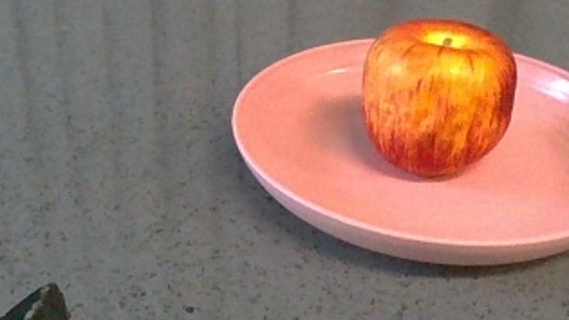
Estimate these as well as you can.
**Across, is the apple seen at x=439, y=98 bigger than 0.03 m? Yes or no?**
Yes

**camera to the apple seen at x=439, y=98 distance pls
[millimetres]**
301 mm

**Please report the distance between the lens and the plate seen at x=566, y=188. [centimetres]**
33.0 cm

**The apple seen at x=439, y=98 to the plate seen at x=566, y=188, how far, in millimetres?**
81 mm

